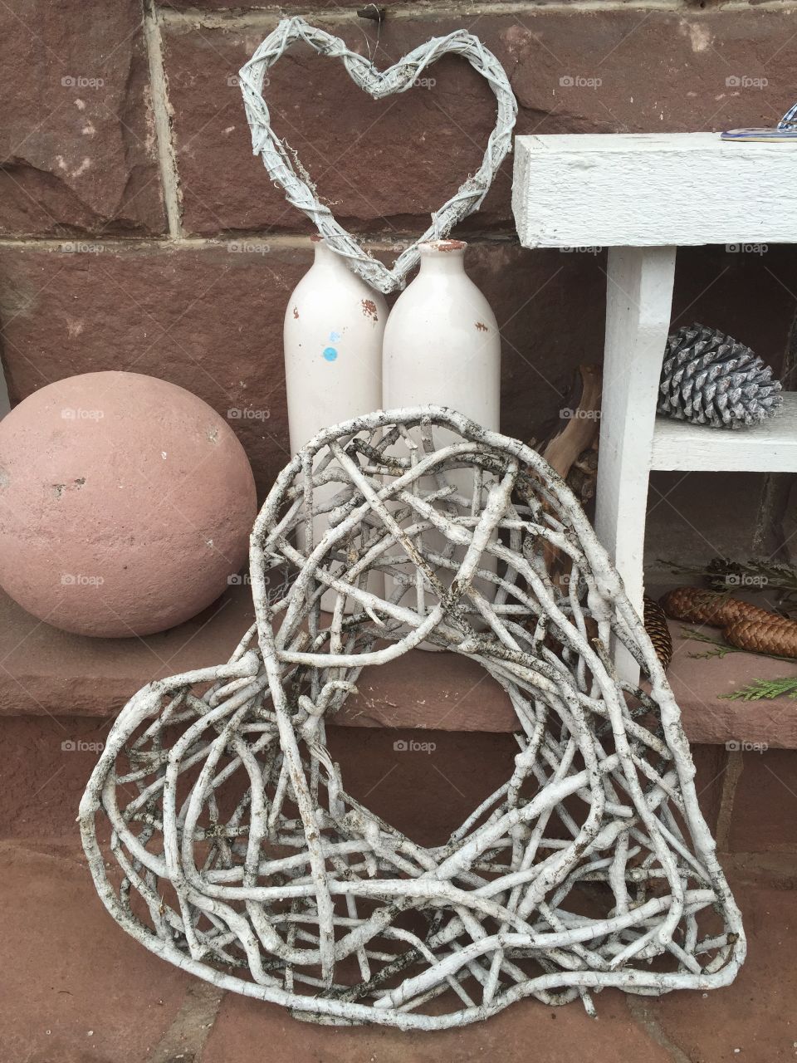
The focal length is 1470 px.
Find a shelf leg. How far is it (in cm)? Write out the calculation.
Location: (630, 409)
Edges: (618, 671), (640, 250)
Apparent span = sqrt((640 - 618)^2 + (671 - 250)^2) = 422 px
Physical span ≈ 35.1 cm
Distance from the camera = focal length * physical span / apparent span = 1470 * 35.1 / 422 = 122.3 cm
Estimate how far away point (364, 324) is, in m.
1.306
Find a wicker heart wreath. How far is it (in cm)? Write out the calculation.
Location: (345, 869)
Edges: (314, 439), (500, 1008)
Apparent span = sqrt((500 - 314)^2 + (1008 - 439)^2) = 599 px
Physical span ≈ 47.7 cm
Distance from the camera = focal length * physical span / apparent span = 1470 * 47.7 / 599 = 117.1 cm
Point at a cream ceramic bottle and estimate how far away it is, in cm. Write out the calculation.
Location: (442, 359)
Edges: (432, 600), (439, 240)
Apparent span = sqrt((439 - 432)^2 + (600 - 240)^2) = 360 px
Physical span ≈ 30.8 cm
Distance from the camera = focal length * physical span / apparent span = 1470 * 30.8 / 360 = 125.8 cm
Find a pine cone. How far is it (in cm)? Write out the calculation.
Location: (716, 380)
Edges: (664, 360), (779, 406)
Apparent span = sqrt((779 - 664)^2 + (406 - 360)^2) = 124 px
Physical span ≈ 10.5 cm
Distance from the camera = focal length * physical span / apparent span = 1470 * 10.5 / 124 = 124.5 cm
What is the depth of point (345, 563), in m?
1.190
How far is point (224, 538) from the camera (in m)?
1.316
